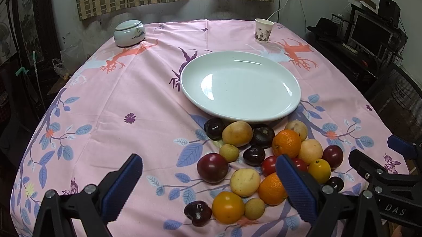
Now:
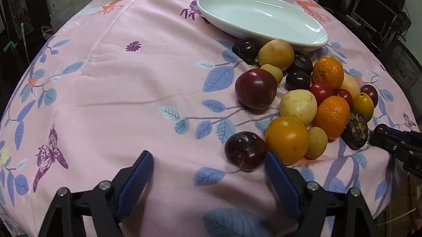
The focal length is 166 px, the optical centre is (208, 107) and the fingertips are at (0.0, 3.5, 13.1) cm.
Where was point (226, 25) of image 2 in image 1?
[200, 106]
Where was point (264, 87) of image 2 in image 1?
[215, 169]
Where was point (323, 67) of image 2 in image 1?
[278, 141]
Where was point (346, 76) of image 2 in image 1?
[308, 142]
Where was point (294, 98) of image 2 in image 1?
[237, 177]
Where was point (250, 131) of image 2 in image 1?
[202, 199]
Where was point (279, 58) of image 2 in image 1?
[236, 139]
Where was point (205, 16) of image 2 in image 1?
[184, 93]
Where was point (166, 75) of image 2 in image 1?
[152, 151]
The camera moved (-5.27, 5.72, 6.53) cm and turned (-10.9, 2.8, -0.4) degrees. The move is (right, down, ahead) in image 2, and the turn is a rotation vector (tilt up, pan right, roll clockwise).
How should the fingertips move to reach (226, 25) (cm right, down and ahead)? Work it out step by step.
Match in image 1: (200, 106)
Lens distortion: too large to triangulate
Estimated depth ≈ 20.0 cm
Right of the camera ≈ 2.4 cm
Down from the camera ≈ -10.9 cm
From the fingertips = (right, down, depth) − fingertips = (2.4, -10.9, 20.0) − (0.0, 3.5, 13.1) = (2.4, -14.4, 6.9) cm
Would the fingertips close on that exact spot? no
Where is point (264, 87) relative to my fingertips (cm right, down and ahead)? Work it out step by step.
Match in image 1: (215, 169)
Lens distortion: small
With the camera's turn undone = (215, 169) rotated by (10.9, -2.8, 0.4) degrees = (206, 135)
Disparity in x = 206 − 264 = -58 px
Pixels from centre = 206 − 208 = -2 px
Depth = (focal length × move right − pixels from centre × move ahead) / disparity = (166 × (-5.27) − (-2) × 6.53) / (-58) = (-874.82 − (-13.06)) / (-58) = -861.76 / (-58) = 14.9 cm
Right of the camera ≈ 5.3 cm
Down from the camera ≈ -1.9 cm
From the fingertips = (right, down, depth) − fingertips = (5.3, -1.9, 14.9) − (0.0, 3.5, 13.1) = (5.3, -5.4, 1.8) cm
Would the fingertips close on that exact spot? no
